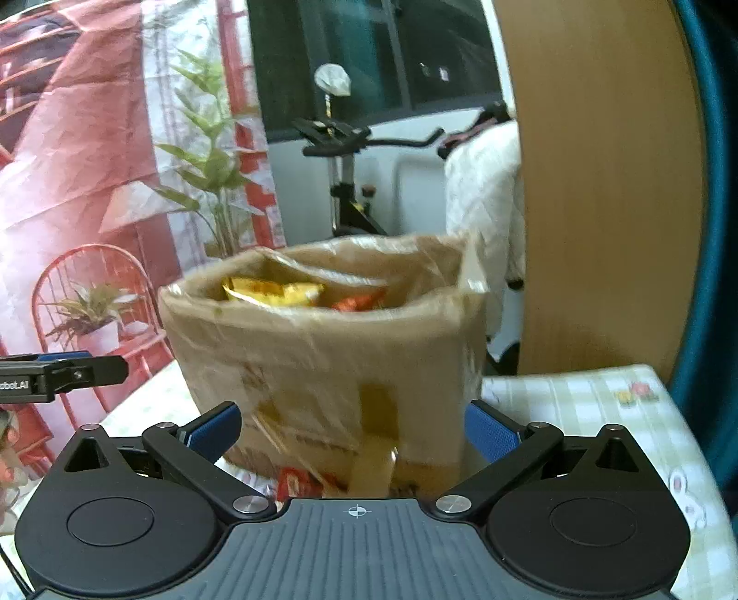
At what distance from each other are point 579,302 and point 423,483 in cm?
44.8

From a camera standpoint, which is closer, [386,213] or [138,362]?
[138,362]

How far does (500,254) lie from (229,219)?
84.2 cm

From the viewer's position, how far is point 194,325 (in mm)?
289

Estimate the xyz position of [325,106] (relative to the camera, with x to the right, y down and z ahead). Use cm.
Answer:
(-15.9, -114.0, 155.0)

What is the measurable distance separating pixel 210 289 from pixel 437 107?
4.345 ft

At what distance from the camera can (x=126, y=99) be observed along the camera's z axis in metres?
0.70

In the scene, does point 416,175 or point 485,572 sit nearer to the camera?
point 485,572

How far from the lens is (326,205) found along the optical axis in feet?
5.40

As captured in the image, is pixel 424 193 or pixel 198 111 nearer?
pixel 198 111

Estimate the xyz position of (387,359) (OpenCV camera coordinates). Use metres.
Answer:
(0.020, 0.022, 0.218)

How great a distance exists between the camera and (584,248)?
0.47 m

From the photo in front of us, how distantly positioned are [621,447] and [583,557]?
0.152ft

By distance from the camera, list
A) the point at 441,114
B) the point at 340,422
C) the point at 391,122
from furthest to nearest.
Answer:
the point at 391,122, the point at 441,114, the point at 340,422

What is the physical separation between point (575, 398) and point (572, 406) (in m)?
0.02

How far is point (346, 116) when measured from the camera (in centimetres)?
157.4

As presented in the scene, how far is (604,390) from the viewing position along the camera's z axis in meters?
0.40

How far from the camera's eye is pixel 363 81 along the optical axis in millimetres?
1434

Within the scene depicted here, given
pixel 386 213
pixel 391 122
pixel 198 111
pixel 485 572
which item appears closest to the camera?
pixel 485 572

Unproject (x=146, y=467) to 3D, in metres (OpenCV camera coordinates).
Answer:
(-0.056, 0.039, 0.075)

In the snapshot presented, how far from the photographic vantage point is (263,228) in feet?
3.80

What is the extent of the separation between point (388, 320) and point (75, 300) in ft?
3.34

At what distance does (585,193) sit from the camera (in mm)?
430
